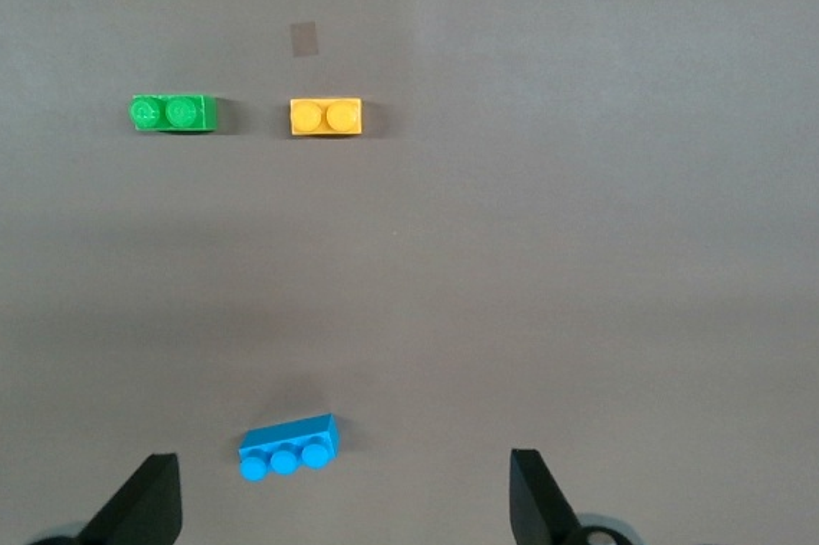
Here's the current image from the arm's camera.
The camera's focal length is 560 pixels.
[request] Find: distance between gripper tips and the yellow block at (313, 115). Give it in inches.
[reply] 14.5 inches
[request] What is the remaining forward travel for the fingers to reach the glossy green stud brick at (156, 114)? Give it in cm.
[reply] 33.5 centimetres
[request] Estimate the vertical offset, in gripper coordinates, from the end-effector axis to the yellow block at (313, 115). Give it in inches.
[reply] 5.9 inches up
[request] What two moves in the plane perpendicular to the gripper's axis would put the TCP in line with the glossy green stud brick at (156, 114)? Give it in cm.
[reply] 18.8 centimetres to the left; 15.3 centimetres up
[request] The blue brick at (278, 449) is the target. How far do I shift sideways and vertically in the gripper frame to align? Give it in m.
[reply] 0.095 metres to the left; 0.170 metres down
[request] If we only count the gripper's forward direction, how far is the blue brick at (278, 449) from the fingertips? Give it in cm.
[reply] 37.8 centimetres
